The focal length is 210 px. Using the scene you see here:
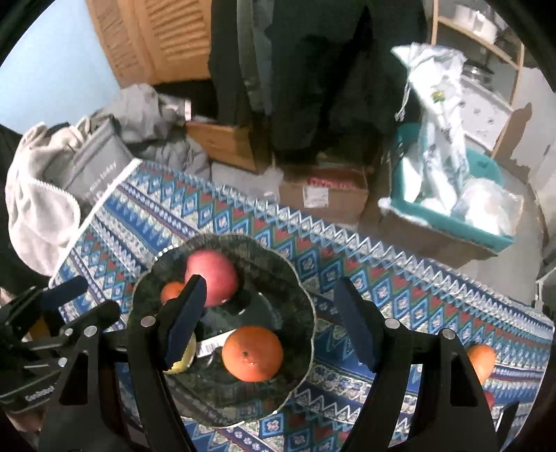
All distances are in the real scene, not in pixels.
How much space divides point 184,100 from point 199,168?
0.314m

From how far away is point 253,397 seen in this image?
0.197 m

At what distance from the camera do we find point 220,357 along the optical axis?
0.233 m

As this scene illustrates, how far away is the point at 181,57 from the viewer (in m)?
0.488

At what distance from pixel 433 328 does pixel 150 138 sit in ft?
2.924

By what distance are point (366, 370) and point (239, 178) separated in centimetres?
80.8

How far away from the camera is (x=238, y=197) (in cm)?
33.0

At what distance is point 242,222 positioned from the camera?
0.314m

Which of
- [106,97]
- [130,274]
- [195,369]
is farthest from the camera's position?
[106,97]

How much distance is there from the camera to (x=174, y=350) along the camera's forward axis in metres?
0.067

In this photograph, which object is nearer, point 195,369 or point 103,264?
point 195,369

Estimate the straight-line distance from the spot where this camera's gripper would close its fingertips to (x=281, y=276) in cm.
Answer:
14.7

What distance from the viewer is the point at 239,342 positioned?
0.640 ft

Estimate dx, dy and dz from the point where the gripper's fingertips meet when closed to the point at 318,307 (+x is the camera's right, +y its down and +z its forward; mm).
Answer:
(61, 65, 117)

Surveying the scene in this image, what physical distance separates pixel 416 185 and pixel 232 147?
630 mm

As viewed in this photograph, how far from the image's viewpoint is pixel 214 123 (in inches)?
30.11

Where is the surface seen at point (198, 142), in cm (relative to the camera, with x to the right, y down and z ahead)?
(-29.7, -35.0, 83.0)

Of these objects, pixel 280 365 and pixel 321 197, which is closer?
pixel 280 365

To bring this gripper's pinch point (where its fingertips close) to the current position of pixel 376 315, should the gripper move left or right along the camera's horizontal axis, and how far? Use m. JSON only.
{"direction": "right", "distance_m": 0.044}

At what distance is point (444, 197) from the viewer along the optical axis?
33.2 centimetres

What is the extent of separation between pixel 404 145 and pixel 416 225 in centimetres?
19.3

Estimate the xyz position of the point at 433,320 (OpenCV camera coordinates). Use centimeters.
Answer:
(22.1, 12.9, 20.4)

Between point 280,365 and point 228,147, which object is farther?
point 228,147

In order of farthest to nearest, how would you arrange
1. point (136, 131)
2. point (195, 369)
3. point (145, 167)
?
point (136, 131) → point (145, 167) → point (195, 369)

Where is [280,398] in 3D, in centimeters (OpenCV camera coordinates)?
(1.2, 17.8, 16.6)

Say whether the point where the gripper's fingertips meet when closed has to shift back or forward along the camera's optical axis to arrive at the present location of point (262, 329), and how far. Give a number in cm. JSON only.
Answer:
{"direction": "forward", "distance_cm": 8.2}

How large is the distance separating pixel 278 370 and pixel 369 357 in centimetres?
19.4
